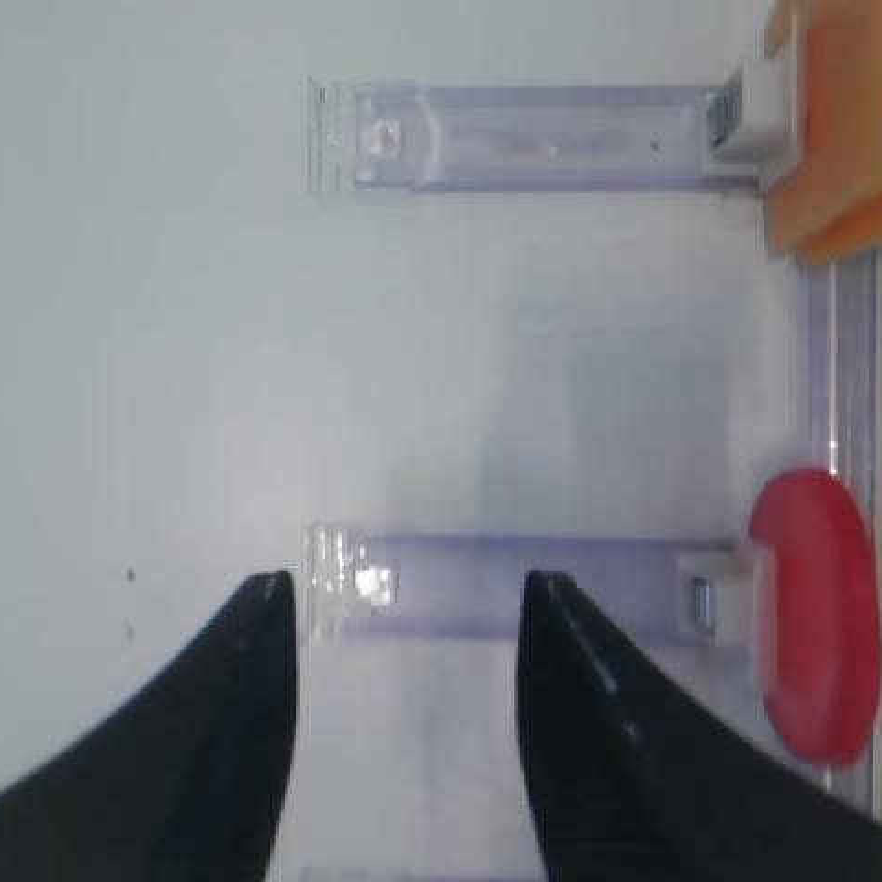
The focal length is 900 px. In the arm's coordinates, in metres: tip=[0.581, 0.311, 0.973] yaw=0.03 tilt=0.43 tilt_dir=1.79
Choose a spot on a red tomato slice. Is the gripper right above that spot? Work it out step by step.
Red tomato slice: at (814, 616)
Spot straight below the gripper: (448, 504)
Offset right in the image ≈ 0.100 m
Offset up in the image ≈ -0.026 m
Image right, in the arm's axes = (cos(yaw), sin(yaw)) = (cos(0.03), sin(0.03)) = (1.000, 0.030)
Image up, in the arm's axes = (-sin(yaw), cos(yaw)) = (-0.030, 1.000)
Move = offset right · image right + offset up · image up = 0.100 · (1.000, 0.030) + (-0.026) · (-0.030, 1.000) = (0.101, -0.023) m
New position = tip + move = (0.581, 0.311) + (0.101, -0.023) = (0.682, 0.288) m
Distance to move = √(0.101² + (-0.023)²) = 0.104 m
Lined up (within 0.02 m)? 0.104 ≥ 0.02, so no
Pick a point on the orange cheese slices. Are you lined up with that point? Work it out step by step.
Orange cheese slices: at (851, 120)
Spot straight below the gripper: (448, 504)
Offset right in the image ≈ 0.109 m
Offset up in the image ≈ 0.105 m
Image right, in the arm's axes = (cos(yaw), sin(yaw)) = (cos(0.03), sin(0.03)) = (1.000, 0.030)
Image up, in the arm's axes = (-sin(yaw), cos(yaw)) = (-0.030, 1.000)
Move = offset right · image right + offset up · image up = 0.109 · (1.000, 0.030) + 0.105 · (-0.030, 1.000) = (0.106, 0.108) m
New position = tip + move = (0.581, 0.311) + (0.106, 0.108) = (0.687, 0.419) m
Distance to move = √(0.106² + 0.108²) = 0.151 m
Lined up (within 0.02 m)? 0.151 ≥ 0.02, so no
